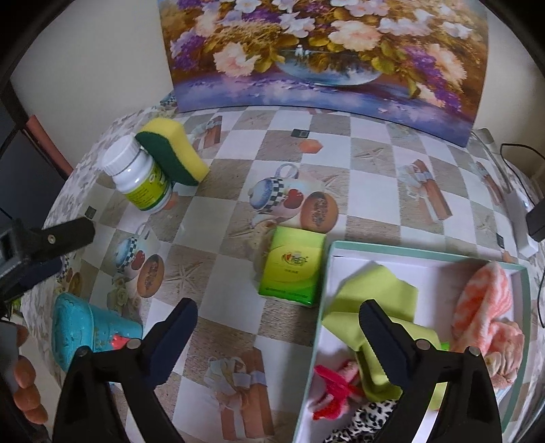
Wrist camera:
**Question:** A crop window starts centred on the image; to move it farther from the lime cloth near (378, 293), should it slide right or left?
**Answer:** left

**Question:** Which way should the white tray near (426, 253) be pushed to move it toward the nearest side edge of the photo, left or right?
**Answer:** right

